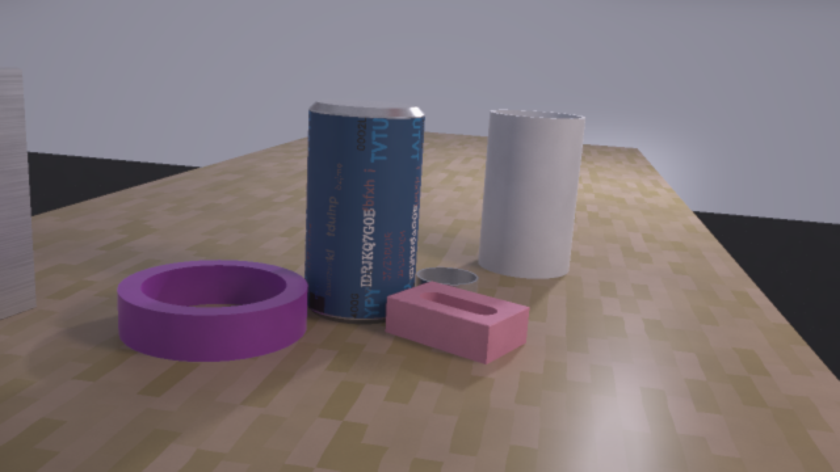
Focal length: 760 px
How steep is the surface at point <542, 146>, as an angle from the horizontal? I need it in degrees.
90
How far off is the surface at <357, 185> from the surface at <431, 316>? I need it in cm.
8.1
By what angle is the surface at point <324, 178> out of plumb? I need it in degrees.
0
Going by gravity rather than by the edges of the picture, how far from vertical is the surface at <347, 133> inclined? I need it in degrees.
0
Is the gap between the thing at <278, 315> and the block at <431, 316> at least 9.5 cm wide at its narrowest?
no
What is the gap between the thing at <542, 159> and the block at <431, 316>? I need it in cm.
10.9
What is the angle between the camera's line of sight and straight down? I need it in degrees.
77
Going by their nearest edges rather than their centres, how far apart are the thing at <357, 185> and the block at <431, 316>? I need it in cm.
0.4
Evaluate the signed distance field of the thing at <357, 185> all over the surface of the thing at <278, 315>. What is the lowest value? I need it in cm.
0.5
